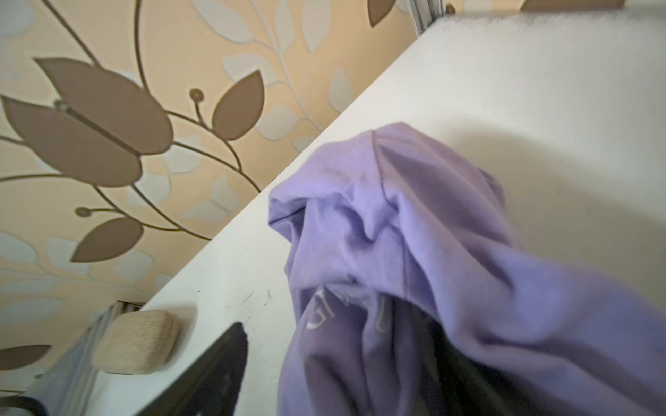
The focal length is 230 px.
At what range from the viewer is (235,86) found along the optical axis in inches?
13.67

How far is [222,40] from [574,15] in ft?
1.280

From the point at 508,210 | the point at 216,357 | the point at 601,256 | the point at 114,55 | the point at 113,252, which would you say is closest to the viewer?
the point at 216,357

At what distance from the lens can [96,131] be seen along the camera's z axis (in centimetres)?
30.4

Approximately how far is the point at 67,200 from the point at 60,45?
0.628 feet

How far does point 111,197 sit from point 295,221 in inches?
14.79

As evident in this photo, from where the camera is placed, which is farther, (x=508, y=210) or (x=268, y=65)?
(x=268, y=65)

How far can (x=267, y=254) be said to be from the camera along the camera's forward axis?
26.2 cm

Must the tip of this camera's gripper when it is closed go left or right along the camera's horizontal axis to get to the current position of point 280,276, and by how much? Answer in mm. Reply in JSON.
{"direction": "left", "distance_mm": 56}

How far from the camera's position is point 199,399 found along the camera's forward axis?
0.212ft

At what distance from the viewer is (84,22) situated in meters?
0.252

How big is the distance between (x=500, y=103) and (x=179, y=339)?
41.5 cm

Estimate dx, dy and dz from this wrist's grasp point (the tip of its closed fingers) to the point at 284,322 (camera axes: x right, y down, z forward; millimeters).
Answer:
(-45, 47, 109)

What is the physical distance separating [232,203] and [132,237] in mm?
166

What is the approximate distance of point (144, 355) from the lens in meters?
0.251

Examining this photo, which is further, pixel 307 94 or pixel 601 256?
pixel 307 94

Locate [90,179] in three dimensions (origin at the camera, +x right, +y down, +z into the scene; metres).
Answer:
(-0.348, -0.031, 0.327)

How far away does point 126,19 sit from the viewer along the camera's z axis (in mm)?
264

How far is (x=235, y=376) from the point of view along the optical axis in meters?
0.085

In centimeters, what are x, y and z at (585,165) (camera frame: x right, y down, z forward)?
(15.6, -2.2, 14.7)

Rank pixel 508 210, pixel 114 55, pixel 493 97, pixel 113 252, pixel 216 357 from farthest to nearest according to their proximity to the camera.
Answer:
pixel 113 252 → pixel 114 55 → pixel 493 97 → pixel 508 210 → pixel 216 357

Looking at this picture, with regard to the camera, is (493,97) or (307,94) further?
(307,94)

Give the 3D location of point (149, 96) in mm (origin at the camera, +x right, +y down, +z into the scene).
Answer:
(-250, -131, 309)

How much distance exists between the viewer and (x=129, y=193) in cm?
35.9

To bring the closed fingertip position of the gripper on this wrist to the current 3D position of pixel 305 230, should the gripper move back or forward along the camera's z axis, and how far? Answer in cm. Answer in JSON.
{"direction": "forward", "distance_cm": 2.3}

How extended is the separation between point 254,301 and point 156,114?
27.9 cm

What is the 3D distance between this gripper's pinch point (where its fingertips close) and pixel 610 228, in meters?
0.155
